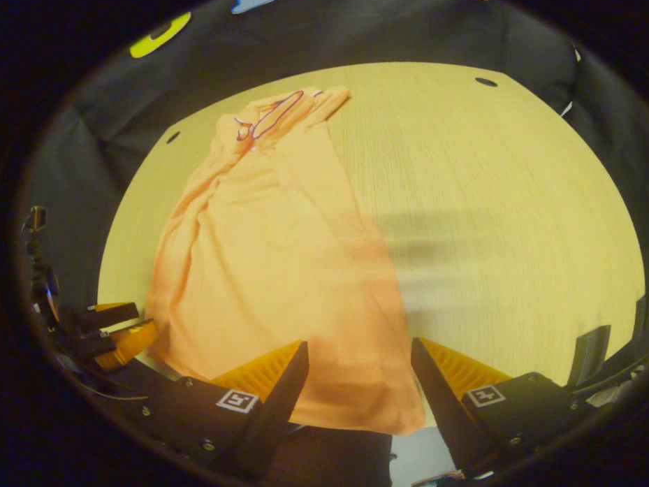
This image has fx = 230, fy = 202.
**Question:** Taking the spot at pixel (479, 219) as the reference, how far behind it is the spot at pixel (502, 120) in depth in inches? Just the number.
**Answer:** 1.5

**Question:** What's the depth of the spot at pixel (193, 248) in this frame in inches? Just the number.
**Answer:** 9.4

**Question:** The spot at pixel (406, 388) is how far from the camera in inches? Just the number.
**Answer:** 5.0

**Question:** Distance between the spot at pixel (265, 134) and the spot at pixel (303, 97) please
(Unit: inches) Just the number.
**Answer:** 3.9

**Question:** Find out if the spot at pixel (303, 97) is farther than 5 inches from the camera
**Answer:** yep

